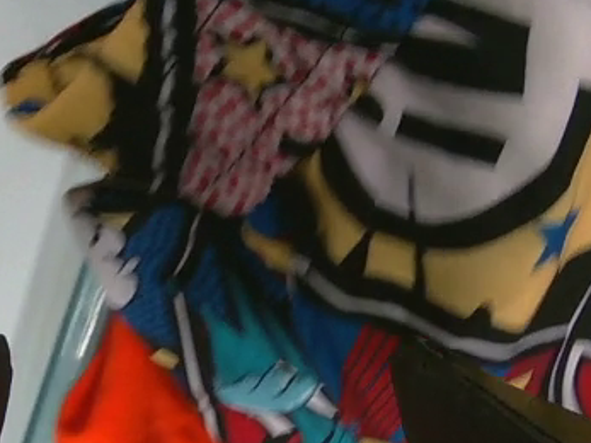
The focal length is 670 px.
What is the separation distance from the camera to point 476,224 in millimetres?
150

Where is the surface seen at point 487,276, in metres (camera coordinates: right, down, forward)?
(0.042, 0.012, 0.154)

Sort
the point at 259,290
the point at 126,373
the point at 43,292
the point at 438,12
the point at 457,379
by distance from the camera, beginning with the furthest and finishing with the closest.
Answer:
1. the point at 43,292
2. the point at 126,373
3. the point at 259,290
4. the point at 438,12
5. the point at 457,379

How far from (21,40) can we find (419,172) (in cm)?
19.1

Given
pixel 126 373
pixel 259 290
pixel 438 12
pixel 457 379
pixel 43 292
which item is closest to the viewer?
pixel 457 379

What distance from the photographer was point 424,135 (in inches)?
5.69

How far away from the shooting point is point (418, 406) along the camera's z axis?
0.447 feet

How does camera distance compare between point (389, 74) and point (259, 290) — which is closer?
point (389, 74)

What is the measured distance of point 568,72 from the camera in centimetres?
14.9

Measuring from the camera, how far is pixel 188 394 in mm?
214

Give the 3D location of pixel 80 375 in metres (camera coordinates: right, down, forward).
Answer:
(-0.073, 0.052, 0.219)

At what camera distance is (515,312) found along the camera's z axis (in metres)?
0.159

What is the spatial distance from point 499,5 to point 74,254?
0.699 feet

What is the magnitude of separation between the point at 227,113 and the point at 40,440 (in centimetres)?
25.2

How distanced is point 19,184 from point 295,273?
178 mm

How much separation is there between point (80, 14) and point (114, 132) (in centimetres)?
16.5

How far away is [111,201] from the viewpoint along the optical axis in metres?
0.158

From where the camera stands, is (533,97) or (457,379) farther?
(533,97)

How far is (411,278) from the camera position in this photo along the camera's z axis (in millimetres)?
152

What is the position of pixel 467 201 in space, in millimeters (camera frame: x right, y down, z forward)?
(36, -4, 148)

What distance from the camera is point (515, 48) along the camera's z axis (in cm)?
14.6

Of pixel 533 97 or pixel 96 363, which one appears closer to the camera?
pixel 533 97

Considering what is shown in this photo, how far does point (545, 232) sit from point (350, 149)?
0.158 feet
